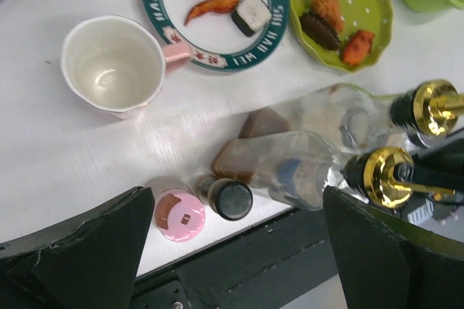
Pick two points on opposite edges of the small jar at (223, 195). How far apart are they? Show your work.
Physical size ≈ 3.7 cm
Edge pixels: (219, 214), (228, 178)
Size in the image = √((228 - 219)² + (214 - 178)²) = 37 px
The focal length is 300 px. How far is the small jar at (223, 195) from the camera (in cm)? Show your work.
Distance from the camera = focal length · physical size / size in the image = 300 · 3.7 / 37 = 30.0 cm
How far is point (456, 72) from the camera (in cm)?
58.3
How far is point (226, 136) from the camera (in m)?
0.41
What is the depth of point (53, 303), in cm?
7.2
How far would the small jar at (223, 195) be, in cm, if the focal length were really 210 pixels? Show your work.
Distance from the camera = focal length · physical size / size in the image = 210 · 3.7 / 37 = 21.0 cm
